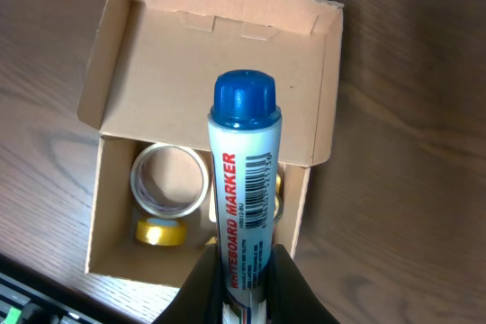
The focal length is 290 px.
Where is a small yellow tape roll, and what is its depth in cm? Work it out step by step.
Location: (159, 232)
Opposite edges: (136, 231), (186, 231)
Size in pixels = 186 - 136 = 50 px
Physical size ≈ 5.5 cm
Distance from the camera = focal length * physical size / size in pixels = 290 * 5.5 / 50 = 31.9 cm
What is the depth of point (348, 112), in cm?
35.4
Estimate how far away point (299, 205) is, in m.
0.27
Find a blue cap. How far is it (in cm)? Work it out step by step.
Location: (246, 109)
Opposite edges: (214, 99), (274, 99)
Size in pixels = 274 - 214 = 60 px
Physical size ≈ 1.2 cm
Distance from the camera = focal length * physical size / size in pixels = 290 * 1.2 / 60 = 5.8 cm
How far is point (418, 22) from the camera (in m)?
0.34
